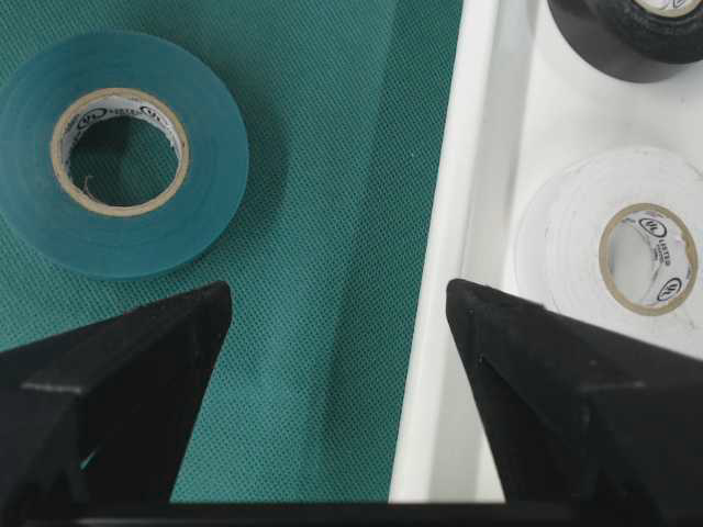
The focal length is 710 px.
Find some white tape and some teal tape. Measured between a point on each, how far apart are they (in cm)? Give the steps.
White tape: pixel (572, 230), depth ≈ 22.6 cm
Teal tape: pixel (121, 230), depth ≈ 19.7 cm
Difference in the image plane ≈ 13.4 cm
Depth difference = 22.6 − 19.7 = 2.9 cm
Straight-line distance = √(difference in the image plane² + depth difference²) = √(13.4² + 2.9²) = 13.7 cm
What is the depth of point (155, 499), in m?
0.118
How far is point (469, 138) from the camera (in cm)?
19.7
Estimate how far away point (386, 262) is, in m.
0.233
